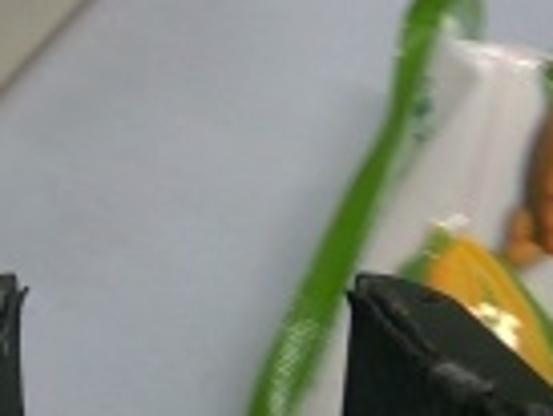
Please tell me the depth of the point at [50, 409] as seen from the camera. Around 0.197 m.
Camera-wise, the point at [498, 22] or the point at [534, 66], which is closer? I'd say the point at [534, 66].
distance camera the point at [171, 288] Approximately 0.218 m.
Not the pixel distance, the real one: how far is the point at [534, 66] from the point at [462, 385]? Roughly 0.133 m.
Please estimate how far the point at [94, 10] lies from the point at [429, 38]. It comes to 0.121 m.
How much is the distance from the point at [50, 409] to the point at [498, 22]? It's about 0.173 m.
